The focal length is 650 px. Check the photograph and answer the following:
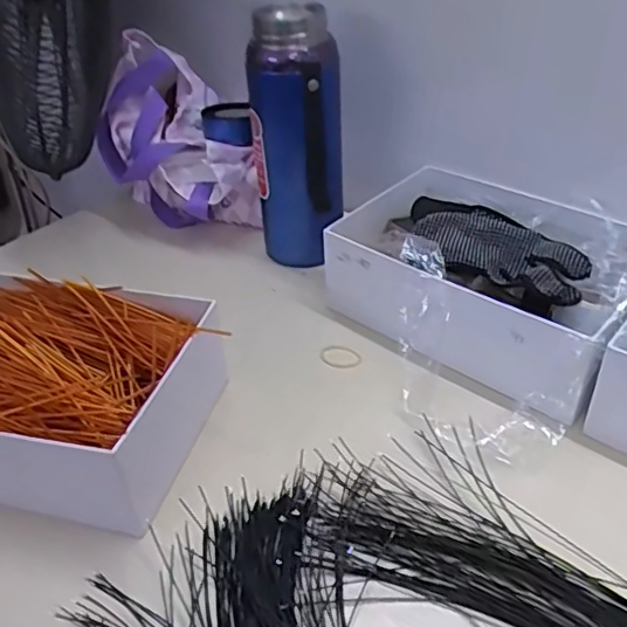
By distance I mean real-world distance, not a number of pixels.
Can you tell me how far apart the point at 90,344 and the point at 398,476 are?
0.756ft

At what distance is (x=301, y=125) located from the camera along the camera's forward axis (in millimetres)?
556

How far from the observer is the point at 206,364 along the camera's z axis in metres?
0.45

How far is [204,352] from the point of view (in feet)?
1.45

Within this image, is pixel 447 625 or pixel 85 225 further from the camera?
pixel 85 225

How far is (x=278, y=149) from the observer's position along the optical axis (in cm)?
57.1

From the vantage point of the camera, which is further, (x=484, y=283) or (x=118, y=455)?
(x=484, y=283)

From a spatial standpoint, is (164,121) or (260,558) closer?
(260,558)

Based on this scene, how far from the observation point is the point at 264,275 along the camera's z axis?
24.53 inches

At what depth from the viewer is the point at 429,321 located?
1.507ft

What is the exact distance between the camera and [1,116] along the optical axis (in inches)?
27.73

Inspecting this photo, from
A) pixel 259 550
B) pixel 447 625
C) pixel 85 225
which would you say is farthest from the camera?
pixel 85 225

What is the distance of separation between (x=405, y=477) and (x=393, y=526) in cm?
4.1

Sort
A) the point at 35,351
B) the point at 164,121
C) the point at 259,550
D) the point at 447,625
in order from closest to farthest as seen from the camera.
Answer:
the point at 447,625 → the point at 259,550 → the point at 35,351 → the point at 164,121

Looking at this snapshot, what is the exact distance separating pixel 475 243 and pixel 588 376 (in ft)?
0.43

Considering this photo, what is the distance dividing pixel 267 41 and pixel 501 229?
239 millimetres

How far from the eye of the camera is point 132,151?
25.42 inches

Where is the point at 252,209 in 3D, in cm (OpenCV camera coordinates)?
(-6.4, -10.8, 67.6)

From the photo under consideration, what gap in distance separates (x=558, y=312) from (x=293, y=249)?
0.26m

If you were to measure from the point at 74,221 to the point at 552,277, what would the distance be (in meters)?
0.52

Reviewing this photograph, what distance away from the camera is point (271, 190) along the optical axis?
599 mm

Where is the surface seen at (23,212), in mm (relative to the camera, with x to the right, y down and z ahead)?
(-381, -133, 854)

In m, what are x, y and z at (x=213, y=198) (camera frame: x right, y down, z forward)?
(-0.097, -0.112, 0.628)
